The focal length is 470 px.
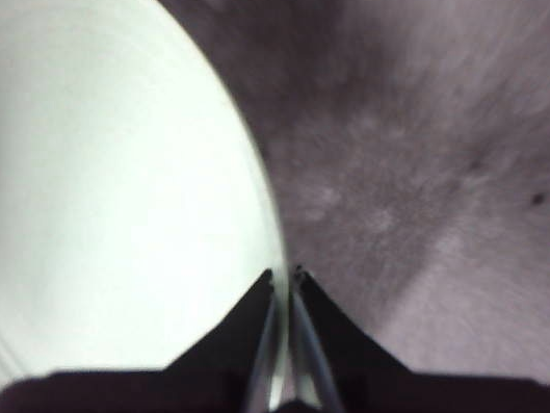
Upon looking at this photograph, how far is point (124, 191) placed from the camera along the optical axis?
0.170m

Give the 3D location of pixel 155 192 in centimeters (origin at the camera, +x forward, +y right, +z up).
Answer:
(16.3, -4.1, 0.5)

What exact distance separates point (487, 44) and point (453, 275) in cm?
8.3

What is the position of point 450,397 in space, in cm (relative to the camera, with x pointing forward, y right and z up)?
(5.6, 2.1, -2.3)

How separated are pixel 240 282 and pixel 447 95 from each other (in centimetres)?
9.7

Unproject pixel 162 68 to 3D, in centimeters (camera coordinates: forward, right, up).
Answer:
(14.5, -3.5, 4.3)

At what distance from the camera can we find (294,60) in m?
0.180

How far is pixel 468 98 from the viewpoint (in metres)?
0.162

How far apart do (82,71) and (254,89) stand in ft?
0.207

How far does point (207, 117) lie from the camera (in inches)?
5.66

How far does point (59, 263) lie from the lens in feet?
0.625

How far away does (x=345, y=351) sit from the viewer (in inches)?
3.48

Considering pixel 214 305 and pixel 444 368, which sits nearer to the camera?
pixel 214 305

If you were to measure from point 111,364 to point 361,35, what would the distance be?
0.510 feet

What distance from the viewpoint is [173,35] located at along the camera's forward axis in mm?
139

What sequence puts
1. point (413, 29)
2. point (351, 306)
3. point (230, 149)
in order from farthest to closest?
point (351, 306) → point (413, 29) → point (230, 149)

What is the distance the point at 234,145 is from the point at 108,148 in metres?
0.054

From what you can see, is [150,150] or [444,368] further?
[444,368]

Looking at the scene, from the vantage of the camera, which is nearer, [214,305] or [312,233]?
[214,305]

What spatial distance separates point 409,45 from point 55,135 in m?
0.134

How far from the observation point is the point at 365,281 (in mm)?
186

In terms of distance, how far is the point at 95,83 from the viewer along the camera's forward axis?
0.161 meters

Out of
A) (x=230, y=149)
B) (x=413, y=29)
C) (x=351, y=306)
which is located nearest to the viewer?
(x=230, y=149)
